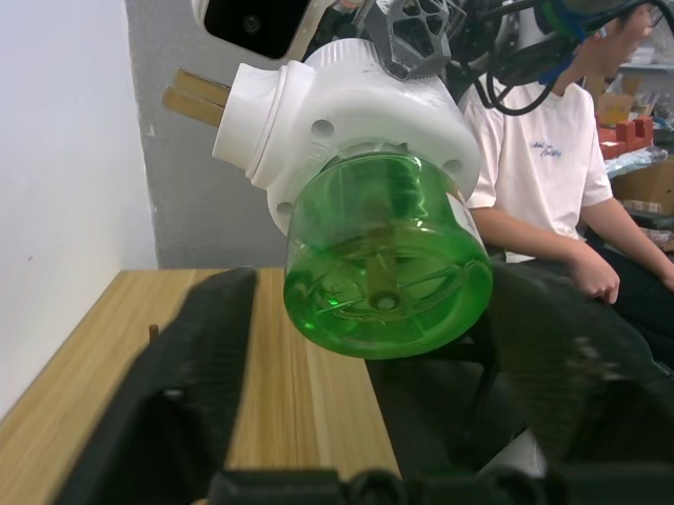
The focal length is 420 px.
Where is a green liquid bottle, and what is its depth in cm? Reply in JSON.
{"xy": [390, 270], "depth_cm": 9.1}
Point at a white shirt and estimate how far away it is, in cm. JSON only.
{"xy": [543, 168], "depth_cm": 90.6}
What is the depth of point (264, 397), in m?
0.36
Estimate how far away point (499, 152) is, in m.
0.89
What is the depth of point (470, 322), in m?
0.10
